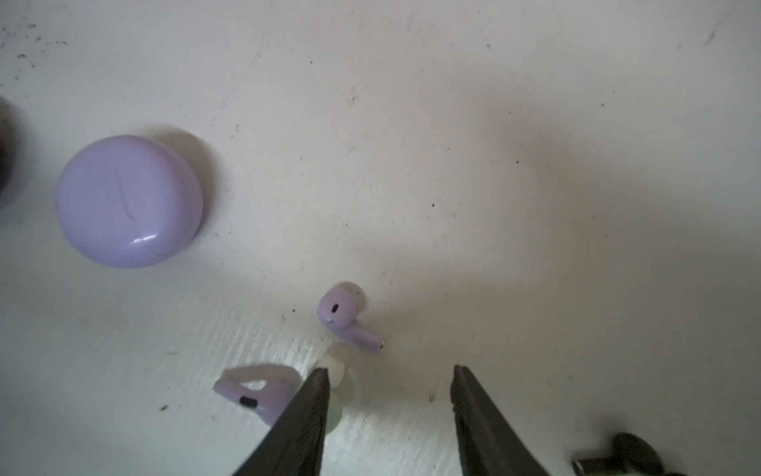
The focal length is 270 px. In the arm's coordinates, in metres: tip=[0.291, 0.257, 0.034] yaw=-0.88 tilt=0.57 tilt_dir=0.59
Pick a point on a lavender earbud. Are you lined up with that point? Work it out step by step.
Lavender earbud: pixel (337, 308)
Spot straight below the gripper: (383, 357)
Offset right in the image ≈ -0.019 m
Offset up in the image ≈ 0.022 m
Image right, in the arm's axes = (cos(yaw), sin(yaw)) = (cos(-0.88), sin(-0.88)) = (0.637, -0.771)
Image up, in the arm's axes = (-sin(yaw), cos(yaw)) = (0.771, 0.637)
Move = offset right × image right + offset up × image up = -0.019 × (0.637, -0.771) + 0.022 × (0.771, 0.637) = (0.005, 0.029) m
New position = tip + move = (0.291, 0.257) + (0.005, 0.029) = (0.296, 0.286) m
Distance to move = √(0.005² + 0.029²) = 0.029 m
Lined up (within 0.02 m)? 0.029 ≥ 0.02, so no
